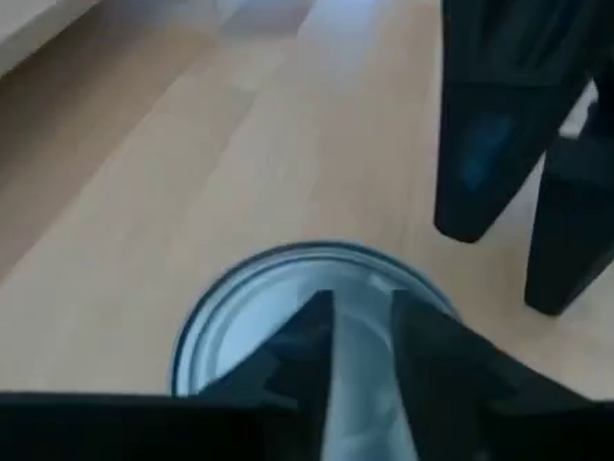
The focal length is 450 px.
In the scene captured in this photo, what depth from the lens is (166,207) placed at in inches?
7.37

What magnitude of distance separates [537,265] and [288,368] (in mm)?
123

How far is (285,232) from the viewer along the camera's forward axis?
0.610 ft

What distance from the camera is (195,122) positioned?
0.733 feet

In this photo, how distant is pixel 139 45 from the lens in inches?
10.29

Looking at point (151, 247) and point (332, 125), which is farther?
point (332, 125)

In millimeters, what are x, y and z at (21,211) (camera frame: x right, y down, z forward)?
(-112, -7, 178)

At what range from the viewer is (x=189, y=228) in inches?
7.15

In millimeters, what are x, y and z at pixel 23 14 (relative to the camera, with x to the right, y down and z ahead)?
(-116, -89, 185)

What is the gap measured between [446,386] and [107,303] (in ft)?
0.416

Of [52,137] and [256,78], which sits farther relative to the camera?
[256,78]

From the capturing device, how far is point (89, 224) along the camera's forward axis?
17.8 cm

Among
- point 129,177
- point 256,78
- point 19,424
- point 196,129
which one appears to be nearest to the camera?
point 19,424

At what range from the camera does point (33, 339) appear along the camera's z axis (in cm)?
14.6

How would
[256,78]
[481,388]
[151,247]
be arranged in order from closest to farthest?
[481,388]
[151,247]
[256,78]

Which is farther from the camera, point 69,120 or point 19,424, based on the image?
point 69,120

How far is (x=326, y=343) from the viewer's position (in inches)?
3.08

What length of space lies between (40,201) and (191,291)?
2.99 inches

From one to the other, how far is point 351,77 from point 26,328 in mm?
209

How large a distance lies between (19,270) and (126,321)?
0.148ft

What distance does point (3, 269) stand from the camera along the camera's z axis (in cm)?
16.1

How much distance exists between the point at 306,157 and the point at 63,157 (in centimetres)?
10.9

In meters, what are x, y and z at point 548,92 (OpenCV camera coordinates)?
(0.054, -0.031, 0.096)
